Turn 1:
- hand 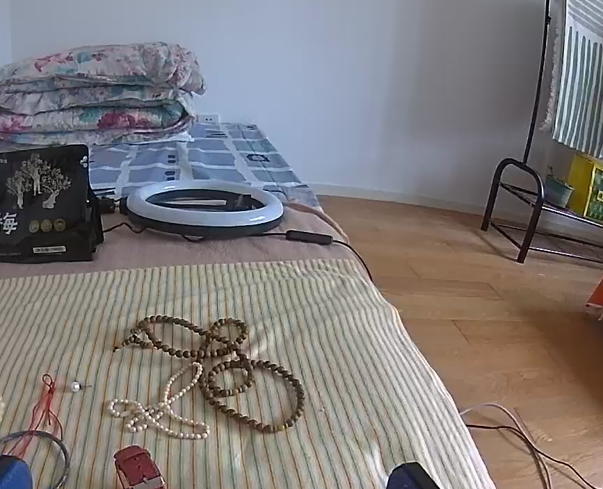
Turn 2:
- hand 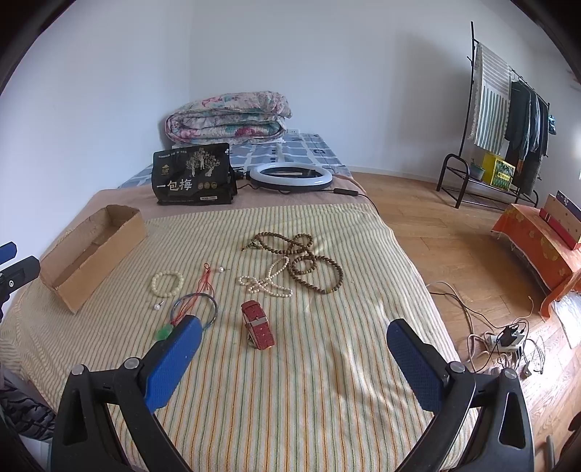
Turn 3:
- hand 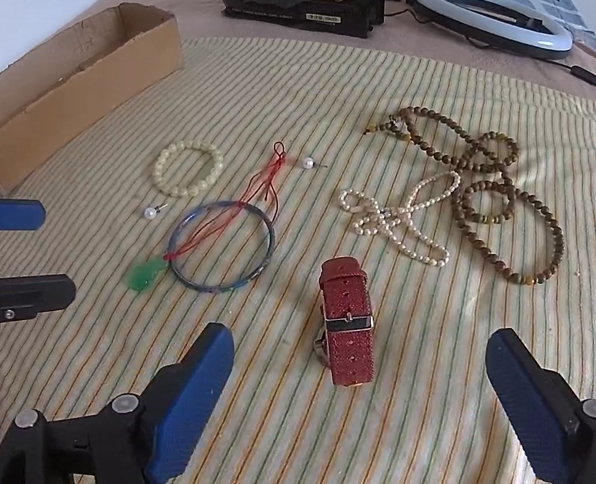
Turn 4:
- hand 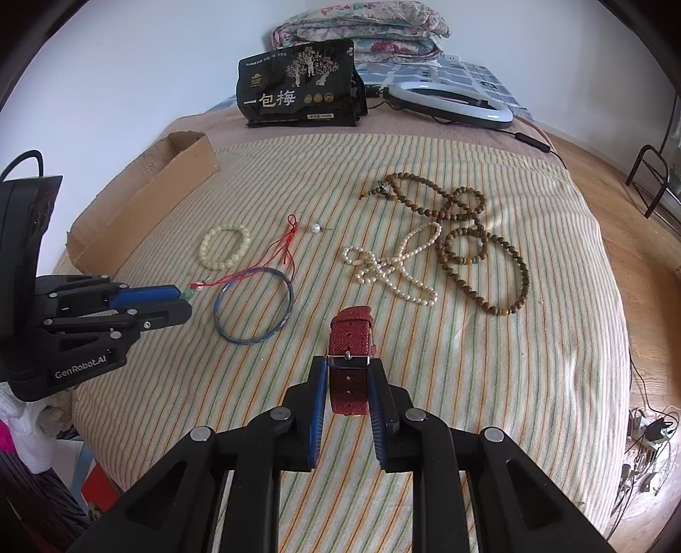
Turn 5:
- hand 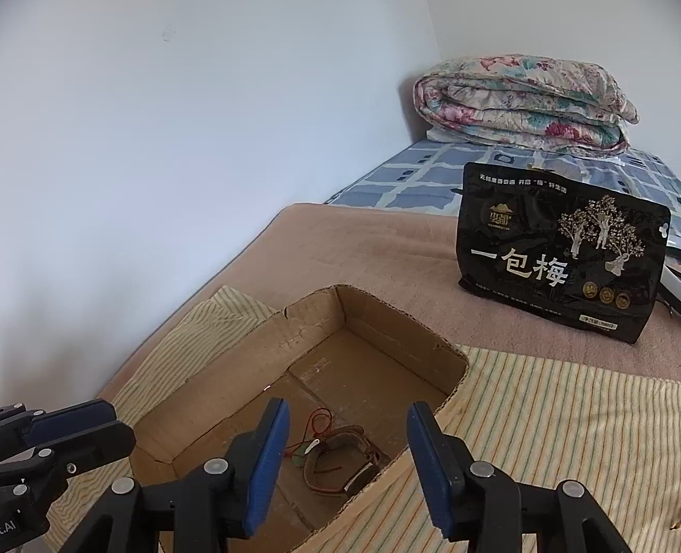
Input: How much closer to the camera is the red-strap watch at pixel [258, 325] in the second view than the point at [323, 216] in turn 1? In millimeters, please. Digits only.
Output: 544
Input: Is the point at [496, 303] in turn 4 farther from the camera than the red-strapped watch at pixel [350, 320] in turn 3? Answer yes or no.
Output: yes
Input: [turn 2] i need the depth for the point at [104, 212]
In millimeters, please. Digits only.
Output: 412
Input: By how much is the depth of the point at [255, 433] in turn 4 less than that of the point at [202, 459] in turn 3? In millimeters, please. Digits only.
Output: 98
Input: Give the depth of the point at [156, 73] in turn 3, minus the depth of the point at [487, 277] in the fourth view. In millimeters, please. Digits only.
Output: 174
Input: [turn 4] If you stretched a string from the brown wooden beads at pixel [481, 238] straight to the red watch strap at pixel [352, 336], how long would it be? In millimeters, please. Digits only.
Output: 159
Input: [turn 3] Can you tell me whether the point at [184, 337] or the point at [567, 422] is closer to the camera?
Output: point at [567, 422]
